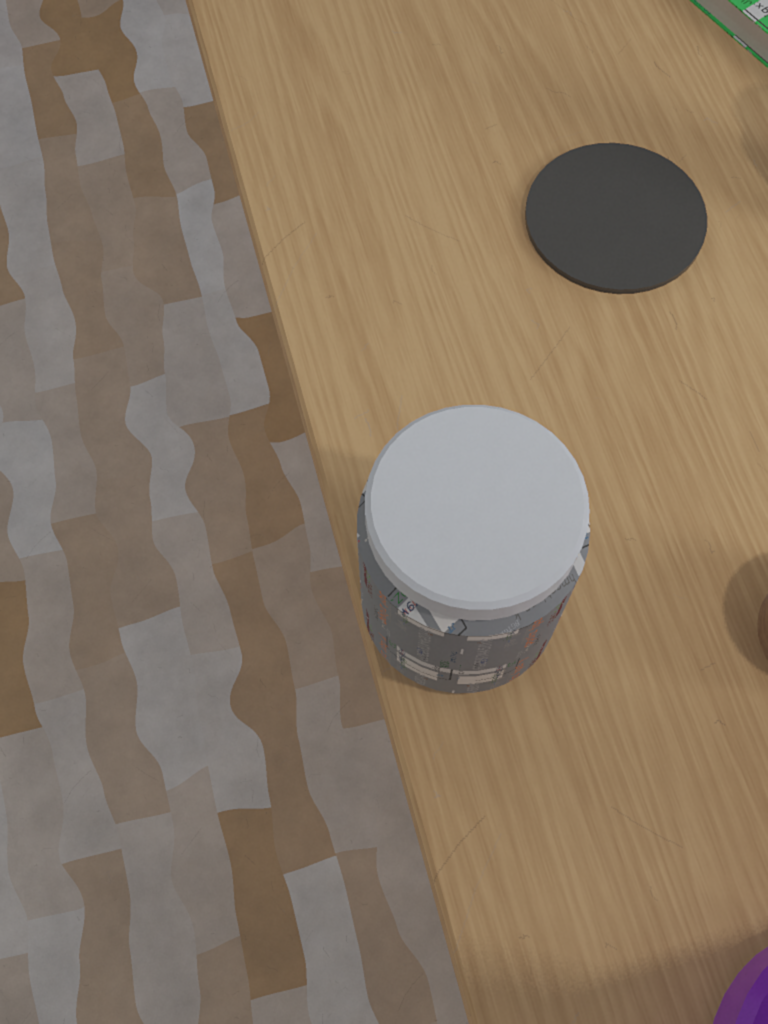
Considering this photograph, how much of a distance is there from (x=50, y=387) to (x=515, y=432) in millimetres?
993

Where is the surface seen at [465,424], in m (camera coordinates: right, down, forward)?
(0.028, -0.030, 0.374)

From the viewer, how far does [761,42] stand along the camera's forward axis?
1.865 feet

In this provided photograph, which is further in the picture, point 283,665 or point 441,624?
point 283,665

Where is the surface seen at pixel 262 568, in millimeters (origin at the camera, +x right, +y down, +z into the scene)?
(-129, 60, 1174)

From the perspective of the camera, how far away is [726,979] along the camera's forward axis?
40.0 cm

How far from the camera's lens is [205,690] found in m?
1.121

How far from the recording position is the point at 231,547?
1.183m

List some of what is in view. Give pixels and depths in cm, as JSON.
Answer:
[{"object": "jar", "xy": [470, 546], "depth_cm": 35.6}]

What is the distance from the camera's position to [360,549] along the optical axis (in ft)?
1.238

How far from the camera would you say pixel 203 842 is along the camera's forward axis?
1062 mm

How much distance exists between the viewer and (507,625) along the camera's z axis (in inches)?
14.36

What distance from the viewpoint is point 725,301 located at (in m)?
0.515

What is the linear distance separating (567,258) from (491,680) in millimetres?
213

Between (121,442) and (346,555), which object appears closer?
(346,555)

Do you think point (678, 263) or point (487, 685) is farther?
point (678, 263)

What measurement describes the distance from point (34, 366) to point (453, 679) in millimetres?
986

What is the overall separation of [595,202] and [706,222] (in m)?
0.054
